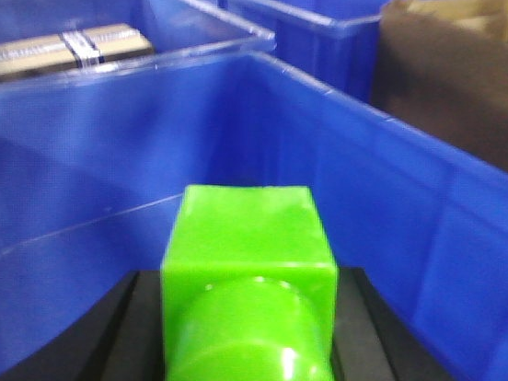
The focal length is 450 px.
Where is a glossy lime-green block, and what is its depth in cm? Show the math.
Position in the image: (248, 246)
Endpoints: (162, 297), (335, 297)
Apparent size = 335 − 162 = 173 px
Physical size ≈ 3.3 cm
Depth = focal length × physical size / apparent size = 450 × 3.3 / 173 = 8.6 cm
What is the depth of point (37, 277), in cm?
42.9
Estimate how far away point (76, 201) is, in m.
0.477
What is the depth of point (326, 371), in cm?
7.6
